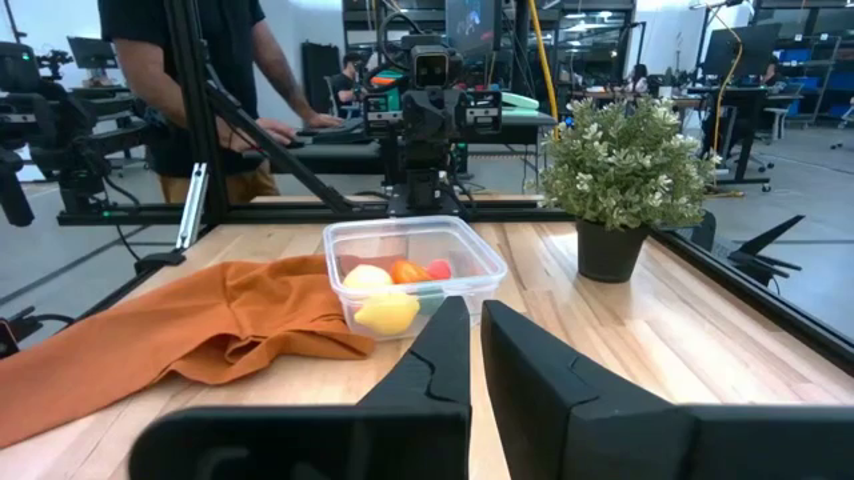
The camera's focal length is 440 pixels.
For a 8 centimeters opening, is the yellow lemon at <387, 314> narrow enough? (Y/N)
Y
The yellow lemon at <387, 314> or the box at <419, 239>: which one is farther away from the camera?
The box is further.
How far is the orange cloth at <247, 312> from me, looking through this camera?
17 inches from the camera.
